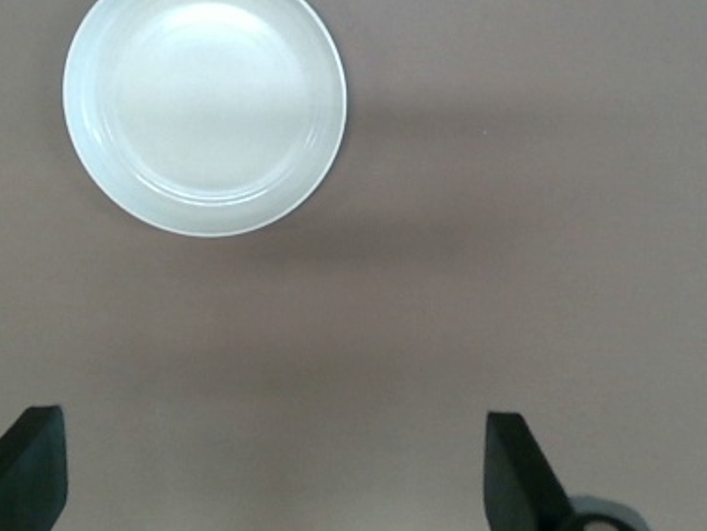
Operator: Gripper aimed at the beige plate at (205,94), within 5 centimeters?
a) Yes
b) No
Robot: b
Operator: Report the distance the beige plate at (205,94) lies ahead of the fingertips along the gripper's heading.
a) 37 centimeters
b) 66 centimeters
Robot: a
